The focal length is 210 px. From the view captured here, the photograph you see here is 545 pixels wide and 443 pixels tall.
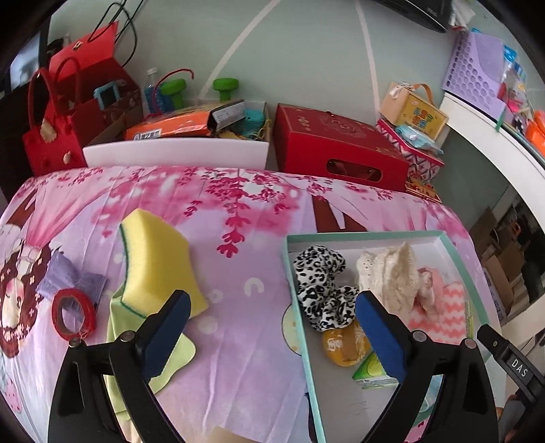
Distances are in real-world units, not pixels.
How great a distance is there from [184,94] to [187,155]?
1.125ft

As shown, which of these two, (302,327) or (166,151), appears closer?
(302,327)

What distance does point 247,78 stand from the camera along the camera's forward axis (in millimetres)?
483

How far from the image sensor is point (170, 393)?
124mm

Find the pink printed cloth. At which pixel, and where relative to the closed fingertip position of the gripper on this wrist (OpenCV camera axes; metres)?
(238, 340), offset (-0.029, 0.061, 0.039)

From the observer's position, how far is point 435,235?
0.28 m

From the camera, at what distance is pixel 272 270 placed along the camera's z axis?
0.23 meters

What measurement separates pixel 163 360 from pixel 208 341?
106 mm

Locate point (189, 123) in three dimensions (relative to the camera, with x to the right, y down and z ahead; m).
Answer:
(-0.149, -0.202, 0.320)

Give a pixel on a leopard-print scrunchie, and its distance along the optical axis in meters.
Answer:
[320,286], 0.180 meters

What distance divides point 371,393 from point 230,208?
0.28 metres

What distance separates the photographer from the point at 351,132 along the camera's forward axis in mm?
465

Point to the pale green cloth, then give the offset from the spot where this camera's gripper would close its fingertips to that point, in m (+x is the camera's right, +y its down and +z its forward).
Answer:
(119, 317), offset (-0.135, 0.039, 0.008)

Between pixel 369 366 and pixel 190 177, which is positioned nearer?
pixel 369 366

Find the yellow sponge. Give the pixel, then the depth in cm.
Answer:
[157,259], 14.4 cm

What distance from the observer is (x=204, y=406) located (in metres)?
0.12

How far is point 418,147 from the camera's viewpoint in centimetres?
45.3

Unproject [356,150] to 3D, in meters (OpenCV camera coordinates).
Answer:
(0.187, -0.185, 0.410)

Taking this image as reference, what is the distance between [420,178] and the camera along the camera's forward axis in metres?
0.53

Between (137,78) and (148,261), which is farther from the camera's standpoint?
(137,78)

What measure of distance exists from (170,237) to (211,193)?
0.395 feet
